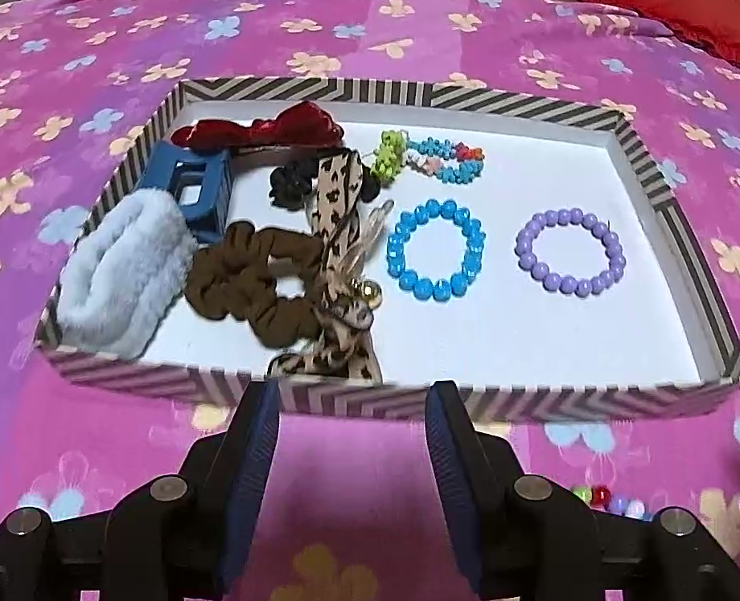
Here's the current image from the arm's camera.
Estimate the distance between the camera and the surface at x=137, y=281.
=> 20.8 cm
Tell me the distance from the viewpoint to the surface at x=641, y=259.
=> 27.1 cm
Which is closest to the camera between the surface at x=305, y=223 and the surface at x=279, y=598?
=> The surface at x=279, y=598
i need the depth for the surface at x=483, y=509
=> 7.8 cm
